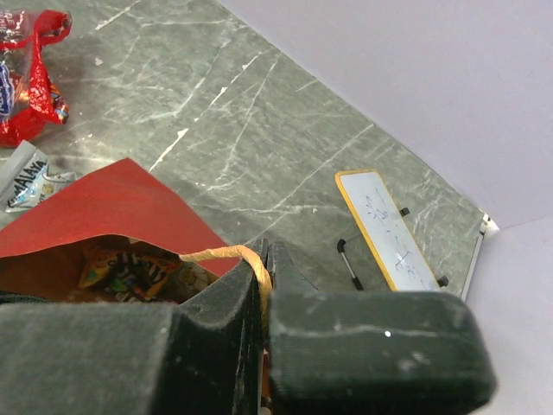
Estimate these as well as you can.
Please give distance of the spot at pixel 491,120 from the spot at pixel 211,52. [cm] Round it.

52cm

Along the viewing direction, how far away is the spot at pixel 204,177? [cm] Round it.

56cm

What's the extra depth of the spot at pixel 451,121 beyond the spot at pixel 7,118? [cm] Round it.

18cm

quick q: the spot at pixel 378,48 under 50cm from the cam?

No

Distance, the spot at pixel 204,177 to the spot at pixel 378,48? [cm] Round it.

38cm

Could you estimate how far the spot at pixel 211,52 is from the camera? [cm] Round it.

63cm

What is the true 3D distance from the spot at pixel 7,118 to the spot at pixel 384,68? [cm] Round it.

60cm

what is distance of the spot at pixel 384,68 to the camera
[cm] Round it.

62cm

